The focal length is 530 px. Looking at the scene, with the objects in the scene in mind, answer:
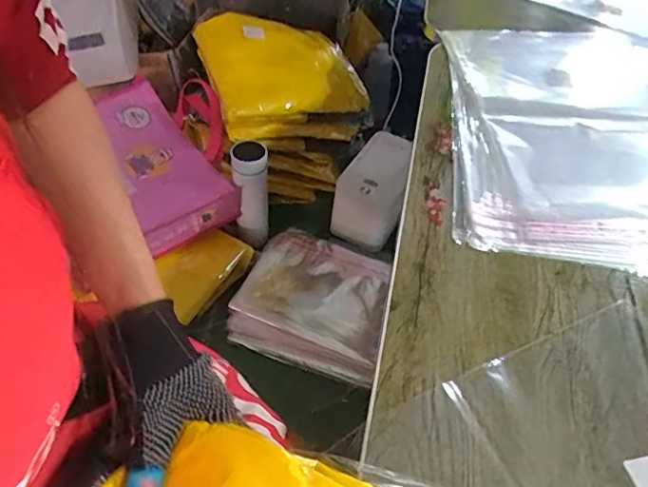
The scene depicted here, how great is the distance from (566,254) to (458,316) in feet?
0.46

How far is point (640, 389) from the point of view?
0.42 m

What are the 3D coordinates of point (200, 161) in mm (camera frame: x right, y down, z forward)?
(-226, -151, 977)

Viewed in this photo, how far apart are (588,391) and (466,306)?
0.11m

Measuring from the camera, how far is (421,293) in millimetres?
475

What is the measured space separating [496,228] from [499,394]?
6.90 inches

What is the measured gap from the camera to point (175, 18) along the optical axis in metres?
1.23

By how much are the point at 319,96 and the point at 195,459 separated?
73.6 centimetres

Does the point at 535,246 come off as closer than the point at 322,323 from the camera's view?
Yes

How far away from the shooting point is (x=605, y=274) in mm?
506

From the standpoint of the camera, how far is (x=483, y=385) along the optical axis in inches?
16.34

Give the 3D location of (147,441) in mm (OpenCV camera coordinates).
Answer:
(-108, 121, 325)

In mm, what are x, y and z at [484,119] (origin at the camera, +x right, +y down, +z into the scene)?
(190, -147, 631)

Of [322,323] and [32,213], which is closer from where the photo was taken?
[32,213]

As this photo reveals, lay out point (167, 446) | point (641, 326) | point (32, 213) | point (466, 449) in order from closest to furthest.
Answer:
point (32, 213) → point (167, 446) → point (466, 449) → point (641, 326)

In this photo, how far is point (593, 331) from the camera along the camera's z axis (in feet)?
1.52

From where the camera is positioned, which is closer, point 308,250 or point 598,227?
point 598,227

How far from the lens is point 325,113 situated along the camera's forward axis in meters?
0.96

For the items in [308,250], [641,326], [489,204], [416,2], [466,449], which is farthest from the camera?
[308,250]

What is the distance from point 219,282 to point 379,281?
0.963 feet

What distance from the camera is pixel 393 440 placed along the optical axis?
15.13 inches

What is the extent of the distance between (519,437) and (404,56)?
79.0cm

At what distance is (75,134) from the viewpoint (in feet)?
1.25
